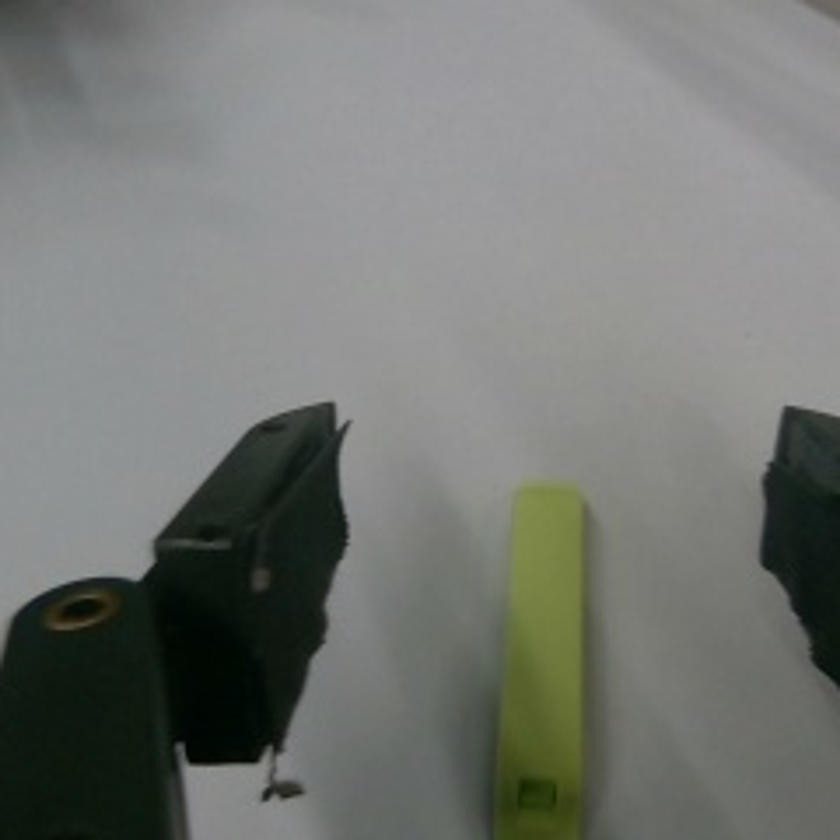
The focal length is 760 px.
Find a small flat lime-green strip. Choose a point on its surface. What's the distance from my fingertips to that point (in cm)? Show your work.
Where the fingertips would meet: pixel (538, 463), depth ≈ 11.2 cm
Small flat lime-green strip: pixel (544, 670), depth ≈ 12.4 cm
Ahead = object depth - fingertip depth = 12.4 - 11.2 = 1.2 cm
Right of the fingertips ≈ 0.2 cm
Down from the fingertips ≈ 3.4 cm
Total distance = sqrt(ahead^2 + right^2 + down^2) = sqrt(1.2^2 + 0.2^2 + 3.4^2) = 3.6 cm
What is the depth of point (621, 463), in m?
0.157
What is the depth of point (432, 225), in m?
0.199
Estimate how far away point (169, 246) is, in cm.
19.9
